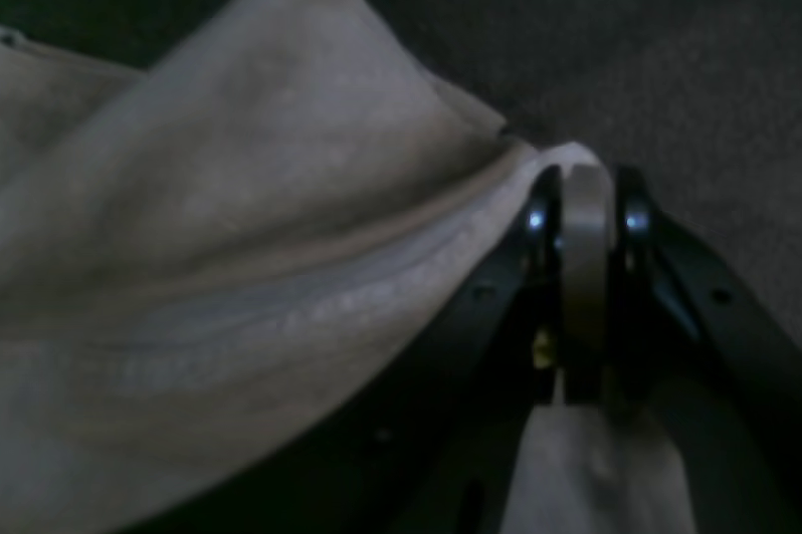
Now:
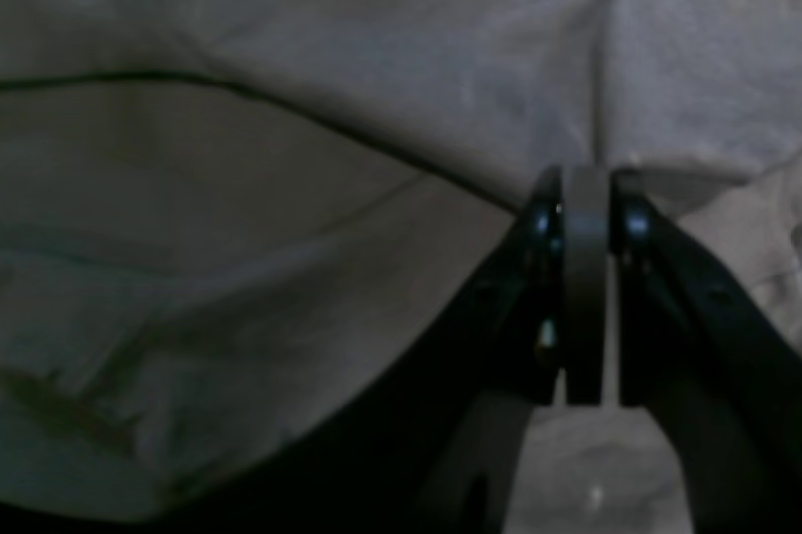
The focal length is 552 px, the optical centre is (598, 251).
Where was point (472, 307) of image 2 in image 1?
on the gripper
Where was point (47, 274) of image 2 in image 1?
out of view
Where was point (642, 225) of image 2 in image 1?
on the gripper
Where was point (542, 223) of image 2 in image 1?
on the gripper
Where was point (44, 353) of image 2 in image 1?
out of view
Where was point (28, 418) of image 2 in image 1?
out of view
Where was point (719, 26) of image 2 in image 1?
out of view
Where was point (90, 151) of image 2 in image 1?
out of view
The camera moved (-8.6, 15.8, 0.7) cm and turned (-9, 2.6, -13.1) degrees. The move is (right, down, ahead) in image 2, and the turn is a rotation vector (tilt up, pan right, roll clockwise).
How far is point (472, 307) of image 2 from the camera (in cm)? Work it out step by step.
In image 1: it moves with the camera, so can't triangulate
Depth ≈ 7.8 cm
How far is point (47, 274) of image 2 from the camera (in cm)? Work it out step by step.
In image 1: out of view, so can't triangulate
Depth ≈ 16.4 cm
